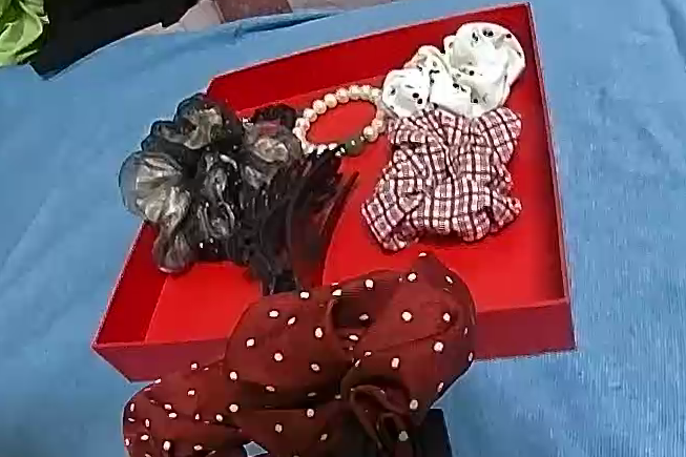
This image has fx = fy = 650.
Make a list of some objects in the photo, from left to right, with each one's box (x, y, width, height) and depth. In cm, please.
1. red box: [92, 4, 483, 376], 35.1 cm
2. plaid scrunchie: [362, 107, 160, 145], 32.1 cm
3. white scrunchie: [382, 22, 143, 97], 34.5 cm

